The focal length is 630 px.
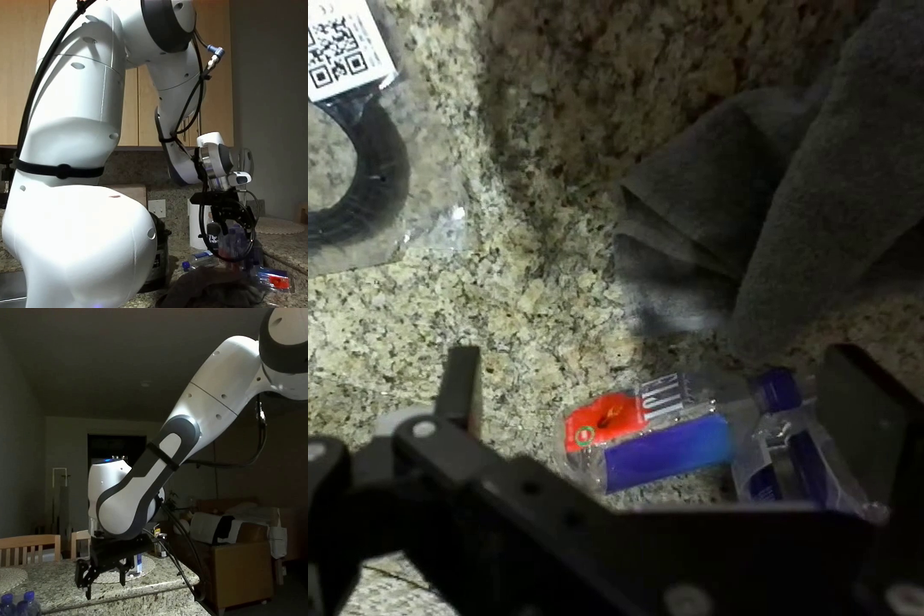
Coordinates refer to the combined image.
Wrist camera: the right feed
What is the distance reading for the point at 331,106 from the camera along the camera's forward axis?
0.33 meters

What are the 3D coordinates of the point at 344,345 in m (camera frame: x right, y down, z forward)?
(-0.214, 0.029, 0.473)

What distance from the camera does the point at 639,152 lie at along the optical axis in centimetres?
39.0

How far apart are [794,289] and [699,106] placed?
0.12 meters

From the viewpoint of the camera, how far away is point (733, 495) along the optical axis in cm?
56.1

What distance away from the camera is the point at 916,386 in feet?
1.69

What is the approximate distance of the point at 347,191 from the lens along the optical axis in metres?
0.38

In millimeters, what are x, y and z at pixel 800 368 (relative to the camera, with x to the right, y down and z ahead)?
(137, 46, 495)

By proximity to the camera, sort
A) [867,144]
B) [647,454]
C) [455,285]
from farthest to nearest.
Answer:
[647,454]
[455,285]
[867,144]

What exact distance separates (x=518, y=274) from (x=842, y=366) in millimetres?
309

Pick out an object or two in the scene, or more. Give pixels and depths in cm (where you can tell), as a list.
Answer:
- water bottle (666, 453)
- clear plastic bag (440, 206)
- white QR-code label (329, 47): 32.1 cm

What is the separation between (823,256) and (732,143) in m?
0.08

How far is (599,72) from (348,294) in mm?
240

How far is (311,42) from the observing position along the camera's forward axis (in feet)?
1.04

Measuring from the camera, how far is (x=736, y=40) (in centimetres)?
35.4

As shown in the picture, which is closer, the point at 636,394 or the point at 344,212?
the point at 344,212

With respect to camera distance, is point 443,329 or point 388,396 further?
point 388,396

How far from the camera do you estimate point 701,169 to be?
1.211ft
